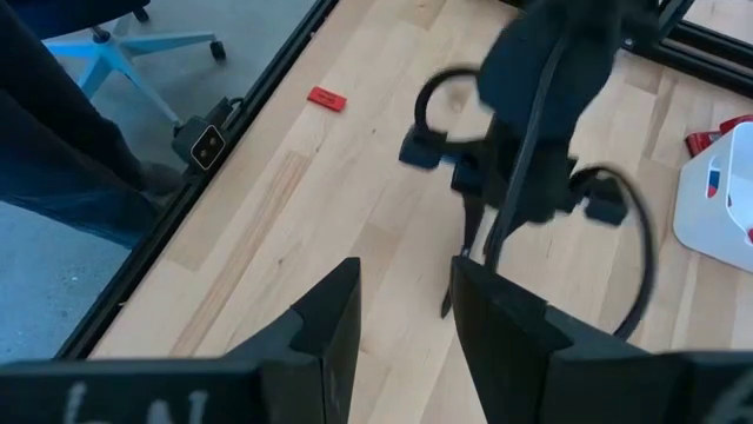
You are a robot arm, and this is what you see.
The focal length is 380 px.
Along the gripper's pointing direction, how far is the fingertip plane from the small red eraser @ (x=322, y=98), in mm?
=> That'd be 427 millimetres.
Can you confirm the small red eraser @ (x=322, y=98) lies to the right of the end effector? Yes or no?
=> no
